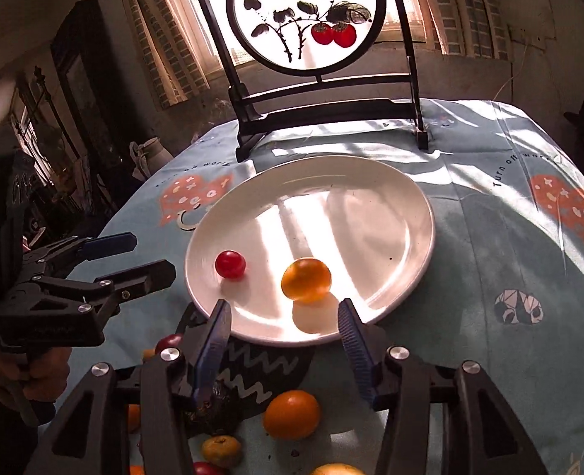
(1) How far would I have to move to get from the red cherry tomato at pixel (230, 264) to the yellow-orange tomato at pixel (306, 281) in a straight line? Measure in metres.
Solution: ~0.088 m
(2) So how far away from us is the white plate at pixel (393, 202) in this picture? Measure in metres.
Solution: ~0.266 m
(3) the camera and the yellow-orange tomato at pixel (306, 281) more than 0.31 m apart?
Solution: No
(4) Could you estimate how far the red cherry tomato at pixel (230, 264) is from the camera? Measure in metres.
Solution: ~0.242 m
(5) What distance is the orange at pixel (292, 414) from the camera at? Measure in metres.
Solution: ~0.130 m
